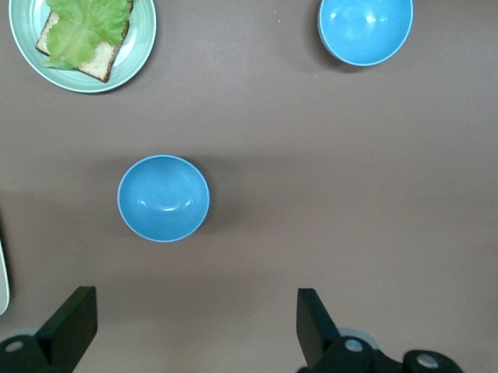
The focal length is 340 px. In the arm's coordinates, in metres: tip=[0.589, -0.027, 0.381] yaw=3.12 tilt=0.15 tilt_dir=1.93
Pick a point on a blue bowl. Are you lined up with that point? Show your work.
Blue bowl: pixel (163, 193)
Going straight down, the gripper lands at: (199, 150)
Error right in the image: about -0.060 m
Error up in the image: about -0.065 m
Image right, in the arm's axes = (cos(yaw), sin(yaw)) = (cos(3.12), sin(3.12)) = (-1.000, 0.022)
Image up, in the arm's axes = (-sin(yaw), cos(yaw)) = (-0.022, -1.000)
Move = error right * image right + error up * image up = -0.060 * (-1.000, 0.022) + (-0.065) * (-0.022, -1.000) = (0.061, 0.064) m
Goal = tip + move = (0.589, -0.027) + (0.061, 0.064) = (0.650, 0.037) m
Length of the move = sqrt(0.061^2 + 0.064^2) = 0.088 m
Lined up (within 0.02 m)? 0.088 >= 0.02, so no
